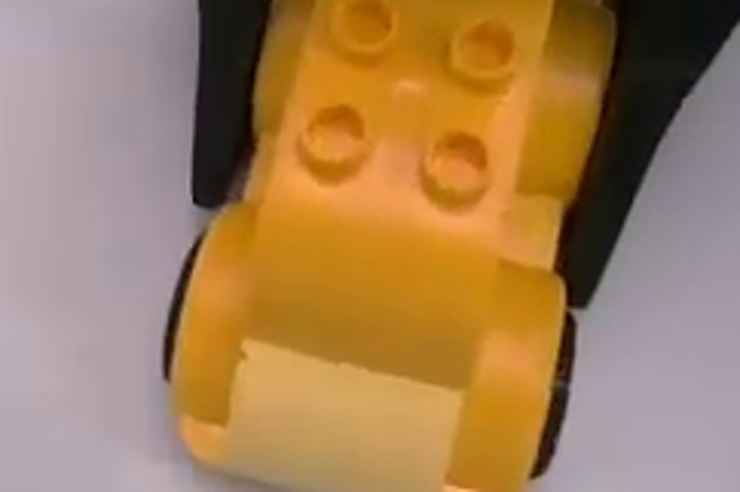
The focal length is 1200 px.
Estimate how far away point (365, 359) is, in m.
0.172
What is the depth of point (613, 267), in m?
0.210
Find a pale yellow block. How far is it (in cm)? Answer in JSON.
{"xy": [334, 429], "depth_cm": 17.5}
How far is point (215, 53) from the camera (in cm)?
19.5
